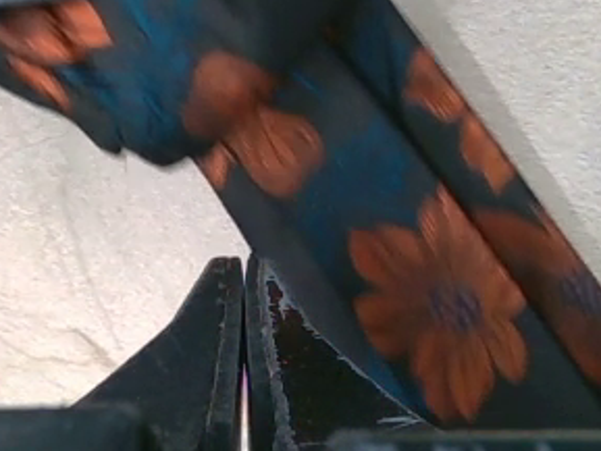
- What depth would a depth sensor at the camera report for the spot at pixel [154, 109] (cm)?
- Estimated at 13.9 cm.
- What distance separates the spot at pixel [13, 19] from the camera (cm)?
- Approximately 13.0 cm.
- How far does the spot at pixel [36, 9] sit from the spot at pixel [173, 264] (cm)?
- Straight line: 8.5 cm.
- Work out how far the spot at pixel [198, 425] is from the spot at pixel [154, 109]. (in cm)
- 7.4 cm
- How much distance separates the camera from the spot at pixel [198, 425] (cm)?
- 7.8 cm, roughly.
